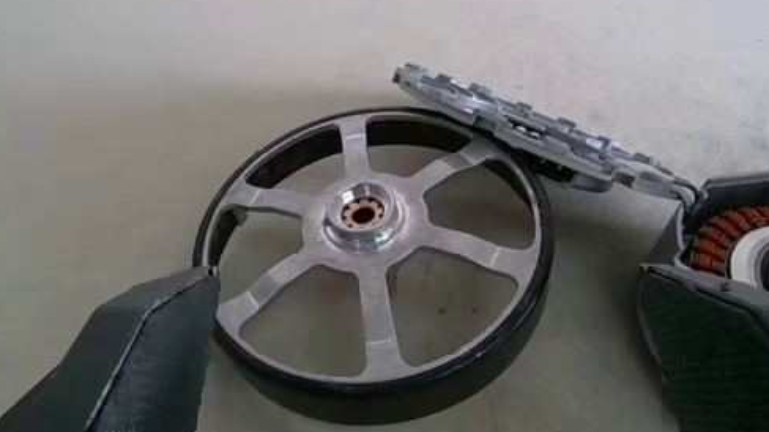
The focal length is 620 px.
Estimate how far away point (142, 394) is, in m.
0.07
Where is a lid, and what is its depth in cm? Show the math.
Pixel: (596, 161)
Opposite edges: (395, 72), (667, 198)
Span in pixels = √((667 − 395)² + (198 − 72)²) = 300 px
Real span ≈ 8.0 cm
Distance from the camera = focal length × real span / span in pixels = 620 × 8.0 / 300 = 16.5 cm
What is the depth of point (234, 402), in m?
0.13
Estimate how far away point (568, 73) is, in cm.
25.6
